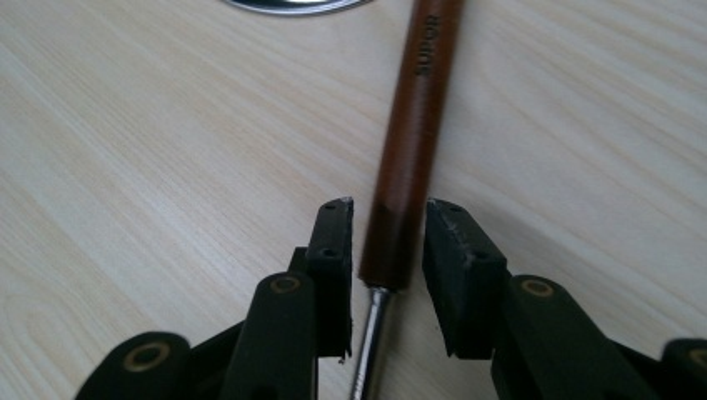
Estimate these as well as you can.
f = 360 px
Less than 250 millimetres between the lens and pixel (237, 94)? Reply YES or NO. YES
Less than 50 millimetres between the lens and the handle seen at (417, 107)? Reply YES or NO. NO
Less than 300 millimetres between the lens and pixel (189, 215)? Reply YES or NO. YES
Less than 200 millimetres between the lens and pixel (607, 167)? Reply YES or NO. YES
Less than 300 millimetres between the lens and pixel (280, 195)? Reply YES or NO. YES
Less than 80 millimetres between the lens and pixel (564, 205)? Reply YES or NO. NO
